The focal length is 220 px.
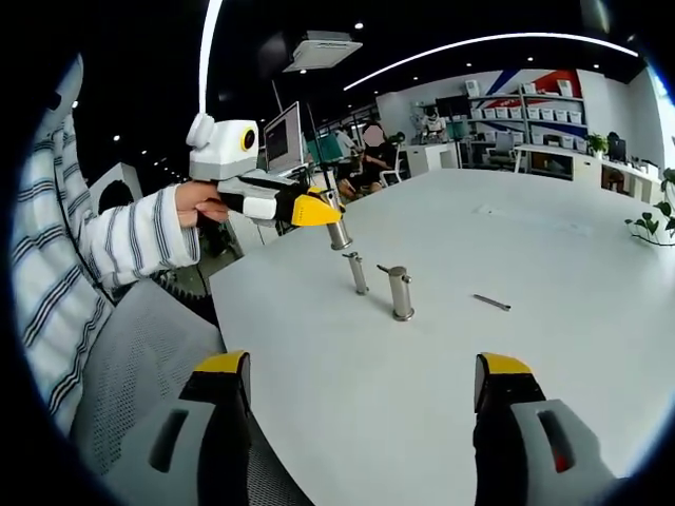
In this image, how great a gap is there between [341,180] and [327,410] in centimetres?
250.0

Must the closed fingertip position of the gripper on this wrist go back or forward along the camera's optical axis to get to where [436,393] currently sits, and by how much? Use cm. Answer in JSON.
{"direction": "forward", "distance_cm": 3.6}

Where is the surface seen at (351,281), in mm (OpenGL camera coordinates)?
(0, -39, -355)

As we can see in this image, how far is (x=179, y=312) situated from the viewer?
27.0 centimetres

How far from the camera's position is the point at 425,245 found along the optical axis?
15.74 inches

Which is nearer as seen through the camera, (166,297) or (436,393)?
(436,393)

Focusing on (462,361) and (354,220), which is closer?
(462,361)

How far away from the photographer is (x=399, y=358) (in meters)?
0.208

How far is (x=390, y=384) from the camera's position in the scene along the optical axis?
0.604 ft

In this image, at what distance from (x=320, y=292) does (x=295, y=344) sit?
106 mm

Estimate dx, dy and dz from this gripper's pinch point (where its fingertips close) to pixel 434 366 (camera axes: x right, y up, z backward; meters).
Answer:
(0.076, -0.044, -0.062)

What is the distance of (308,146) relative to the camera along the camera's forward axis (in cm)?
201.6

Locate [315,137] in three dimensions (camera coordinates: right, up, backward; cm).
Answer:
(-32.2, 107.7, -178.0)

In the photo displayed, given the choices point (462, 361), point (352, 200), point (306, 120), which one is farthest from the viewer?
point (352, 200)

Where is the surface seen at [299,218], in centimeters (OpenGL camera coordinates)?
(-5.0, 3.7, -20.7)

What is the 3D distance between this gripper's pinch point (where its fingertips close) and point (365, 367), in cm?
9.8

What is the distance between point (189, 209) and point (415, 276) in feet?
1.048

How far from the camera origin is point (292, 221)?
0.207 m

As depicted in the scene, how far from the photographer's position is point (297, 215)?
206 mm

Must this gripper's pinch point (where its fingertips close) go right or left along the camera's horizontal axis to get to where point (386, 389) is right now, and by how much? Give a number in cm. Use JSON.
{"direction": "right", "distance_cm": 2.8}

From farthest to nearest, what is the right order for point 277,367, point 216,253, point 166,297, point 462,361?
point 216,253 > point 166,297 > point 277,367 > point 462,361

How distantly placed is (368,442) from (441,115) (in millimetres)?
4463

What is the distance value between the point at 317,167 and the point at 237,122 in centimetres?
213.7

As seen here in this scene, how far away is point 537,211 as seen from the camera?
404mm

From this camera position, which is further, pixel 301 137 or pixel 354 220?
pixel 301 137

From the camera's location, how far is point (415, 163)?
3.437 m

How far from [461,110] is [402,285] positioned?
4234mm
